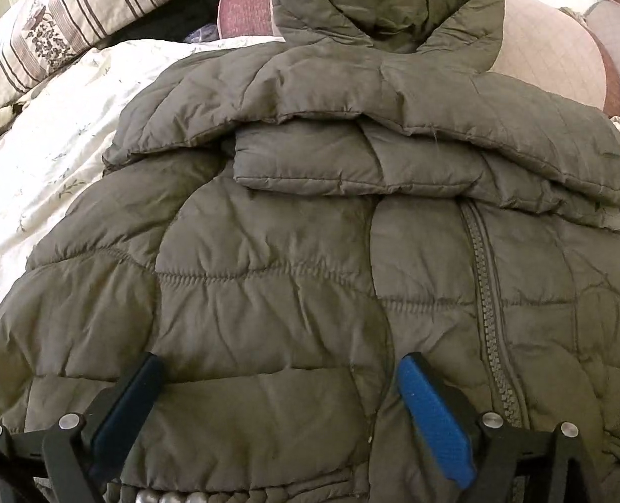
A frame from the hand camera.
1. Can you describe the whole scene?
A quilted, dark olive-grey jacket with a hood and a zip is laid out on pale fabric with a light plant pattern. Striped and pinkish fabrics can be seen behind it. Two black gripper fingers, one showing a bright blue pad, reach in from the bottom.
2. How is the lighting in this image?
Soft and fairly even
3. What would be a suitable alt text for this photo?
A puffy, dark olive-grey hooded jacket lies spread out in front of a gripper with two fingers.
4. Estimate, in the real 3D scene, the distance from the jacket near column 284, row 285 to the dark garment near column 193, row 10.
~23.1 inches
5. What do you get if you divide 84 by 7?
Dividing 84 by 7 gives 12.
